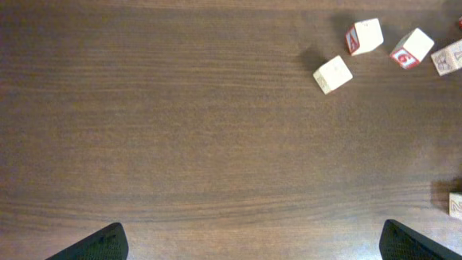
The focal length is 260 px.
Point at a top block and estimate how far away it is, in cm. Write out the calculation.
Pixel: (363, 36)
Endpoints: (360, 21), (368, 51)
Span in pixels = sqrt((368 - 360)^2 + (51 - 21)^2) = 31 px
Real span ≈ 3.7 cm
Depth = focal length * real span / span in pixels = 260 * 3.7 / 31 = 31.0 cm
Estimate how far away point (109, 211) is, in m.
0.314
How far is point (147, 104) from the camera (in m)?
0.322
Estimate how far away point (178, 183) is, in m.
0.321
